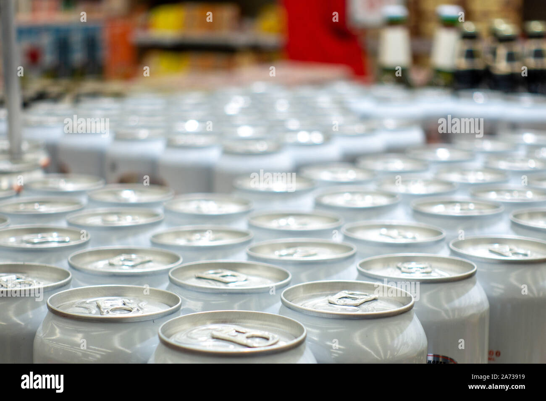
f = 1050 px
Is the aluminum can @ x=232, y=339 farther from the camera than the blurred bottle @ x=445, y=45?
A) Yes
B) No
B)
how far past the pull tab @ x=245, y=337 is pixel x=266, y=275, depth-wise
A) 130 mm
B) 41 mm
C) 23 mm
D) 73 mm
D)
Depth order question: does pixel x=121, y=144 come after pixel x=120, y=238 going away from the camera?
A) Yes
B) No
A)
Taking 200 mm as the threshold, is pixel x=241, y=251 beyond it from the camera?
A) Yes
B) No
A)
